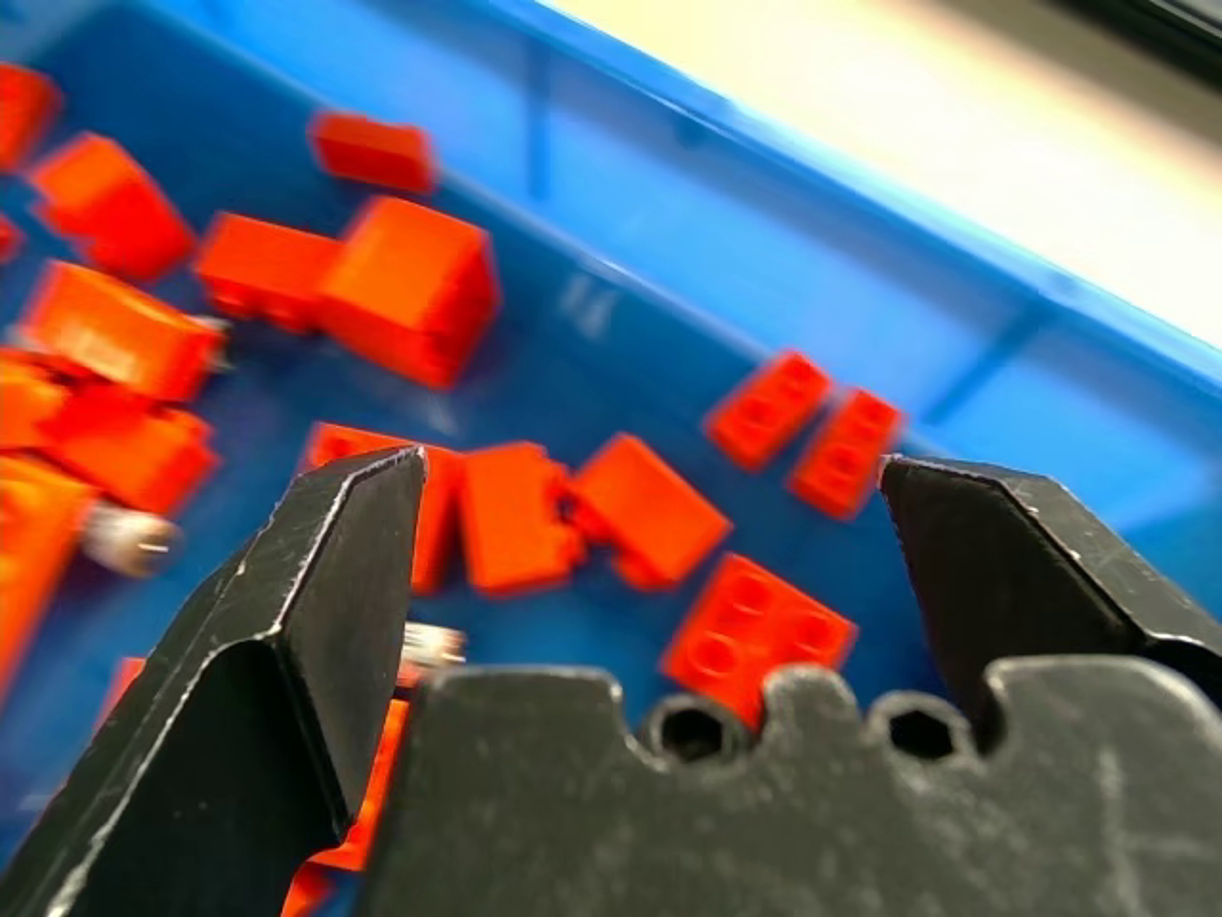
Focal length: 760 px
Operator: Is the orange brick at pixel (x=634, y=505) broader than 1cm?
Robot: yes
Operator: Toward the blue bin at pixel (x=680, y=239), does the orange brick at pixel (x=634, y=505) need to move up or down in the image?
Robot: up
